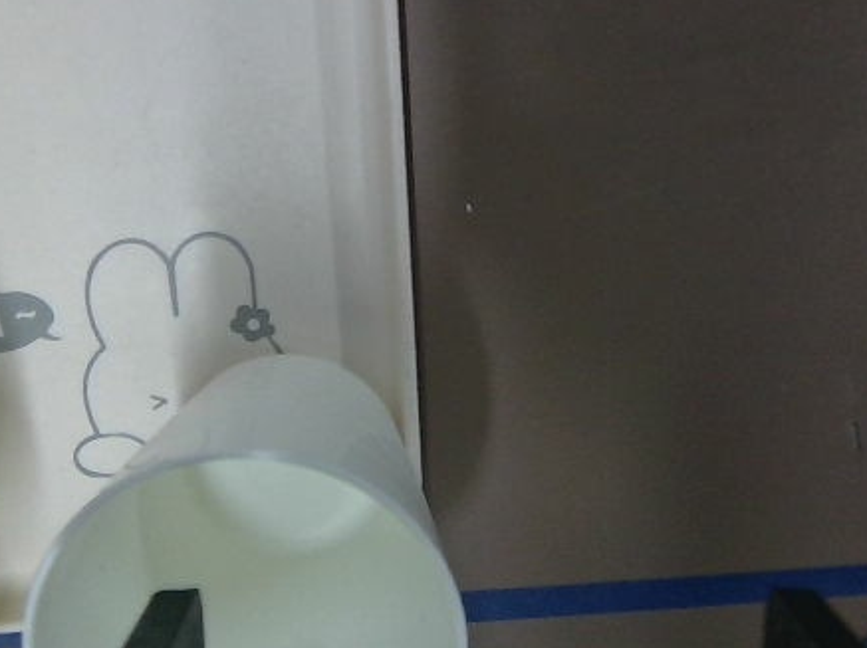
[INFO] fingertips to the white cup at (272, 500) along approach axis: 8 centimeters.
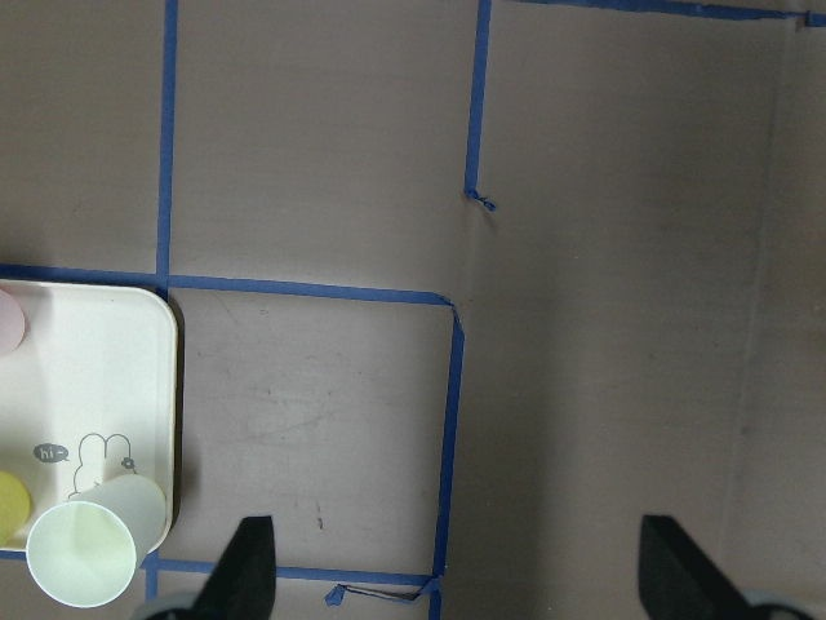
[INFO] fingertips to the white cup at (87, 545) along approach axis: 28 centimeters.
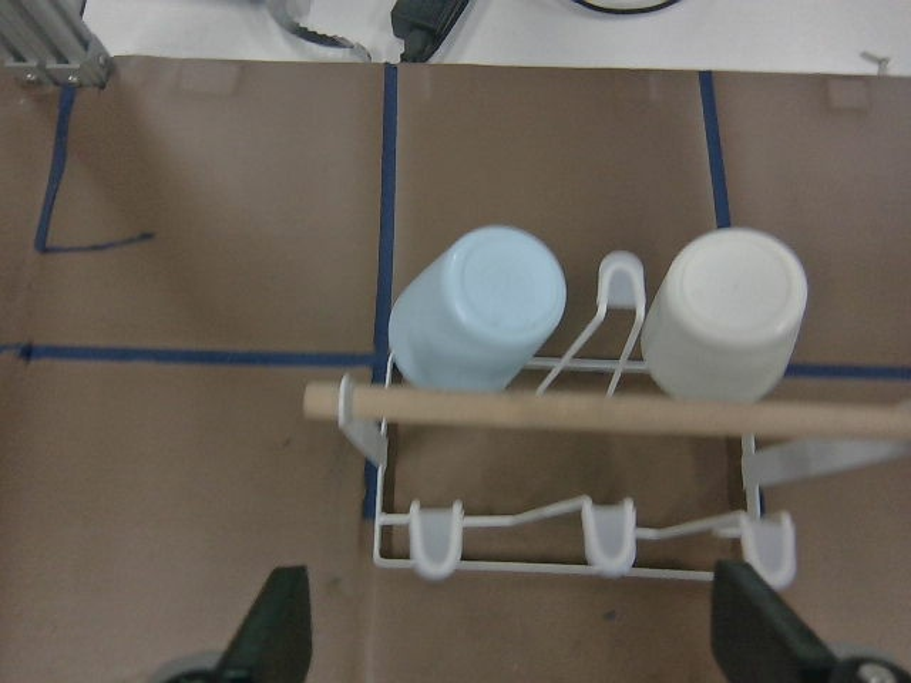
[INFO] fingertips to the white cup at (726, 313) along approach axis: 15 centimeters.
